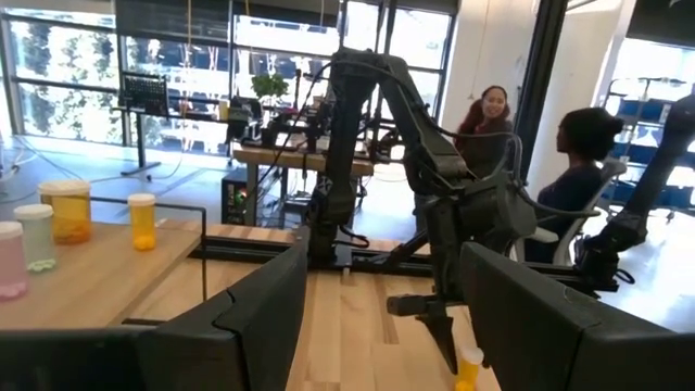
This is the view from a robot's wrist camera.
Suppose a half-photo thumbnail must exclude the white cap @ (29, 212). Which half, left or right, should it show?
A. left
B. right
B.
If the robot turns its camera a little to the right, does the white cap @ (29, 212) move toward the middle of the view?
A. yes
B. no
B.
